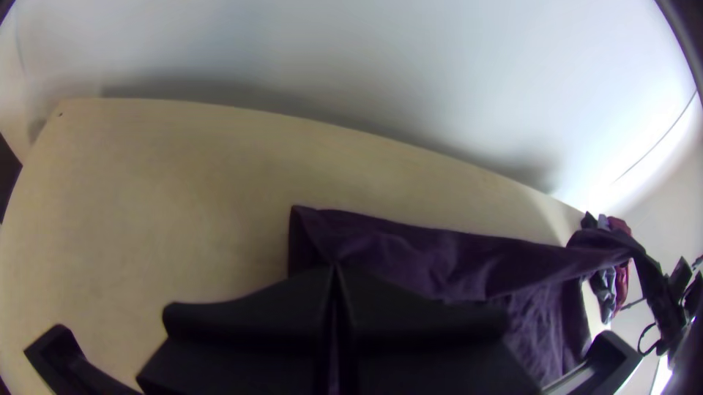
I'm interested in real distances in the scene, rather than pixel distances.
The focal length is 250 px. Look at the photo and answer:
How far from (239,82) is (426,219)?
11.98 inches

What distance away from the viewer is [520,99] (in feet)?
1.07

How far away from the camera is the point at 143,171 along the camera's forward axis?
0.549 ft

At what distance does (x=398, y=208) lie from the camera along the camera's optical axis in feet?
0.75

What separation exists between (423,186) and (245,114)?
0.20m

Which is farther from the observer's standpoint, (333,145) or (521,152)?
(521,152)

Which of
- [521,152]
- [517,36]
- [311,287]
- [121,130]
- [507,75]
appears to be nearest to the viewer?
[311,287]

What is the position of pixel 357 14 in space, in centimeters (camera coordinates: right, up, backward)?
(2.9, 22.2, -23.7)

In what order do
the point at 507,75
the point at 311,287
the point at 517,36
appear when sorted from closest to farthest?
the point at 311,287 < the point at 517,36 < the point at 507,75

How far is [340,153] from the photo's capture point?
0.24 metres

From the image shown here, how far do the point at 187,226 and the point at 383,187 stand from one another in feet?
0.57

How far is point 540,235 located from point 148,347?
1.619 ft

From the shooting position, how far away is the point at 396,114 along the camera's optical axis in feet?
1.25

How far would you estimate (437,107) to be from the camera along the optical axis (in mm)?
367

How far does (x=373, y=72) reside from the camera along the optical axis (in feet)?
1.03

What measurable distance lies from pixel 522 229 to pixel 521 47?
0.889ft

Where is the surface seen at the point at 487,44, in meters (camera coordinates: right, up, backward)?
(0.214, 0.220, -0.252)

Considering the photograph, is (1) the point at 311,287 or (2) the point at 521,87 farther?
(2) the point at 521,87

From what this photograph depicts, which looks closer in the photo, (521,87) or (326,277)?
(326,277)

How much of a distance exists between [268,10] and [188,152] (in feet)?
0.63

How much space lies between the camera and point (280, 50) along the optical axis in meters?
0.28

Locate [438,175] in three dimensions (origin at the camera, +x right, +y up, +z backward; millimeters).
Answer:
(120, 31, -272)

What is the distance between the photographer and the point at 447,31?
24.6 centimetres
